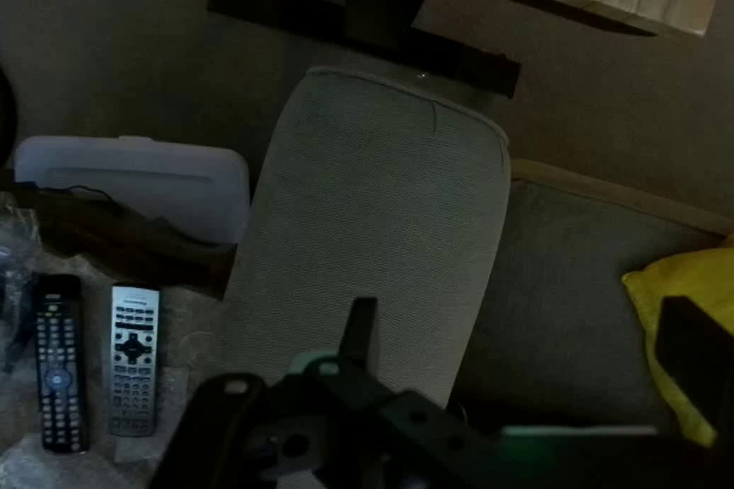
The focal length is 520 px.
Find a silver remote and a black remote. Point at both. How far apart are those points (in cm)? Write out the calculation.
Silver remote: pixel (134, 359), depth ≈ 60.5 cm
Black remote: pixel (60, 367), depth ≈ 59.1 cm
Offset across the image ≈ 7.6 cm
Depth offset = 60.5 − 59.1 = 1.4 cm
Straight-line distance = √(offset across the image² + depth offset²) = √(7.6² + 1.4²) = 7.7 cm
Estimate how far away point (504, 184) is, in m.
0.506
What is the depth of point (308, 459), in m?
0.116
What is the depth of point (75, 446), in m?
0.609
